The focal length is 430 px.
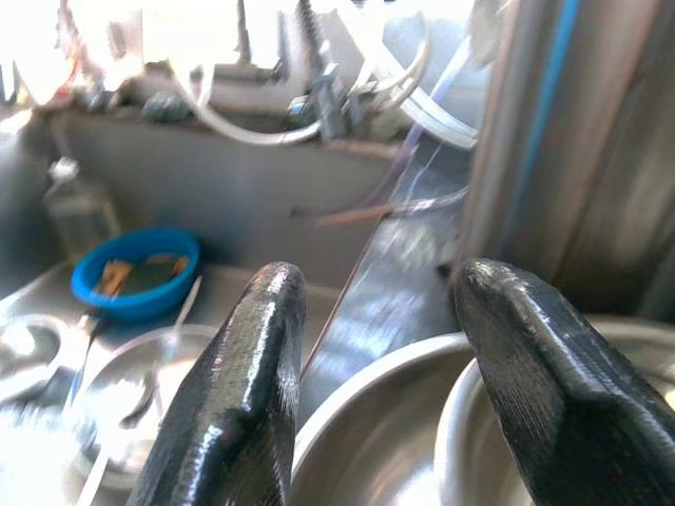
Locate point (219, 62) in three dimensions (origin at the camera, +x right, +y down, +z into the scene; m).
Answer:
(-0.134, -0.210, 0.484)

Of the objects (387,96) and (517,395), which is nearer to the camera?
(517,395)

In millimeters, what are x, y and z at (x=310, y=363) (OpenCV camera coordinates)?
(-12, 59, 206)

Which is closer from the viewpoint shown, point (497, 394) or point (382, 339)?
point (497, 394)

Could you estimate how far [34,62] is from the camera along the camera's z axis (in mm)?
555

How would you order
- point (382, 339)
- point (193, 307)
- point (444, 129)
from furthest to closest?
point (193, 307), point (444, 129), point (382, 339)

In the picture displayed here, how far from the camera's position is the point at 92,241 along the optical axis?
2.104ft

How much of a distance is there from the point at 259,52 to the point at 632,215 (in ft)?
1.382

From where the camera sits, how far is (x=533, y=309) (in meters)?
0.070

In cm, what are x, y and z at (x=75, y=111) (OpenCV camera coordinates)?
(-36.4, -18.4, 58.1)

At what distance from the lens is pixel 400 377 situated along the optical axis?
0.561ft

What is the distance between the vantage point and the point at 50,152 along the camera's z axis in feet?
1.983

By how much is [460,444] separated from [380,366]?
0.161 ft

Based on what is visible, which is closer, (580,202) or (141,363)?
(580,202)

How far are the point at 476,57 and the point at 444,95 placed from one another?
0.145 m

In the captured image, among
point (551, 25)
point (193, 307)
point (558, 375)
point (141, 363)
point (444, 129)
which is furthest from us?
point (193, 307)

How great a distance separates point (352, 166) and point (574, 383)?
435 millimetres

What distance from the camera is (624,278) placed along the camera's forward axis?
0.640ft

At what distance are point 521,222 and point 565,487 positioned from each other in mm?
157

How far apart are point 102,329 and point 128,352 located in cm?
8.3

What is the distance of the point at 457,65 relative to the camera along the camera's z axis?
425 millimetres

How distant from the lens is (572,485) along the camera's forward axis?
6.1 cm

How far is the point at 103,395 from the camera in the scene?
44.5 centimetres
